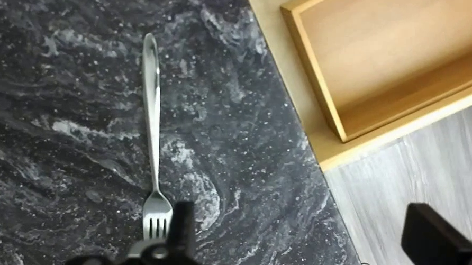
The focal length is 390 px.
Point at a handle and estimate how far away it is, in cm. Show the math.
Pixel: (149, 56)
Edges: (149, 33), (155, 191)
Size in the image = sqrt((155 - 149)^2 + (191 - 33)^2) = 158 px
True size: about 12.6 cm
Depth = focal length * true size / size in the image = 390 * 12.6 / 158 = 31.1 cm
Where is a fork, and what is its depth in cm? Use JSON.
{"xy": [156, 217], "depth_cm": 34.9}
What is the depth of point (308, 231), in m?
0.370
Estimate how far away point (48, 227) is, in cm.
35.2
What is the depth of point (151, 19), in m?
0.278
